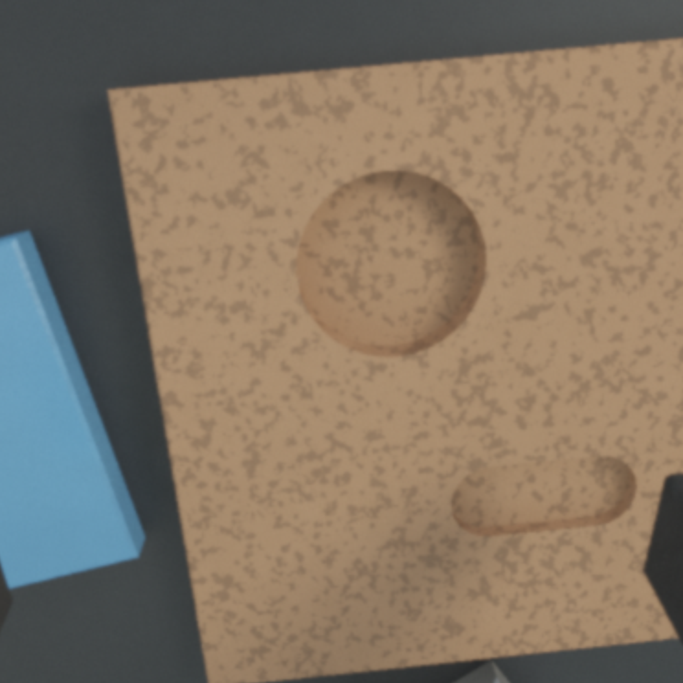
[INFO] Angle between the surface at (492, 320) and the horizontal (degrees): 0
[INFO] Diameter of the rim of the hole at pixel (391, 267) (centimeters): 4
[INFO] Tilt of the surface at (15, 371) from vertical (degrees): 90
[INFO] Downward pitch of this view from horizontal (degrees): 71
